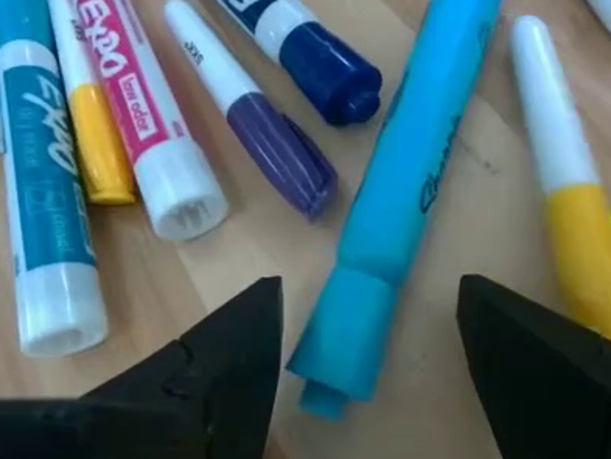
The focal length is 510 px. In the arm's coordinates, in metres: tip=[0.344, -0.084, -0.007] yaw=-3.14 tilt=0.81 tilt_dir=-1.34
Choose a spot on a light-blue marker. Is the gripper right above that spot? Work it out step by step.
Light-blue marker: pixel (412, 162)
Spot straight below the gripper: (376, 301)
Offset right in the picture ≈ 0.011 m
Offset up in the picture ≈ 0.027 m
Picture right, in the arm's axes = (cos(yaw), sin(yaw)) = (cos(-3.14), sin(-3.14)) = (-1.000, -0.002)
Picture up, in the arm's axes = (-sin(yaw), cos(yaw)) = (0.002, -1.000)
Move = offset right × picture right + offset up × picture up = 0.011 × (-1.000, -0.002) + 0.027 × (0.002, -1.000) = (-0.011, -0.027) m
New position = tip + move = (0.344, -0.084) + (-0.011, -0.027) = (0.333, -0.111) m
Length of the move = √((-0.011)² + (-0.027)²) = 0.029 m
Lined up (within 0.02 m)? 0.029 ≥ 0.02, so no
